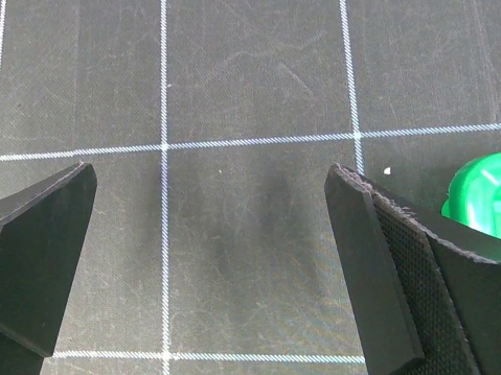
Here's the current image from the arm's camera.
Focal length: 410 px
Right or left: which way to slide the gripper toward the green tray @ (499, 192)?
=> Right
